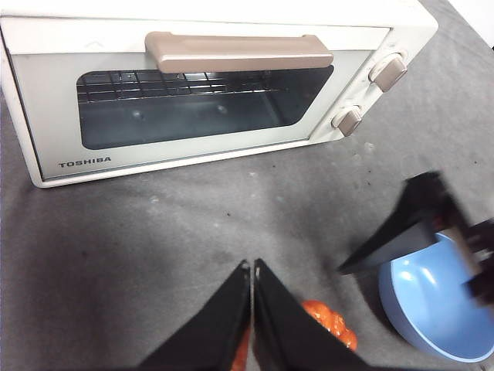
Aligning the TCP with the steamer located at (x=47, y=100) requires a shift to the left.
Measured against the claw, the bowl located at (x=431, y=308) lies right.
The up/down offset of the steamer located at (x=47, y=100) from the tool axis, in the tool frame, is 1.7in up.
